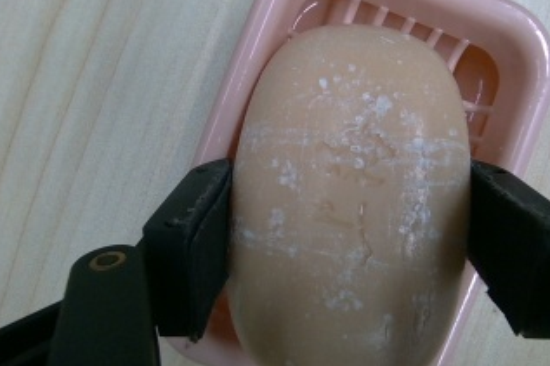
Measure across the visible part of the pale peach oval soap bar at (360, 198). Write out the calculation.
Actual size ≈ 5.1 cm
Opposite edges: (233, 192), (466, 204)
Size in the image = √((466 − 233)² + (204 − 192)²) = 233 px
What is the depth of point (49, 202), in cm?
13.3
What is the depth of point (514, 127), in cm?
10.9
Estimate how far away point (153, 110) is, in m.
0.13
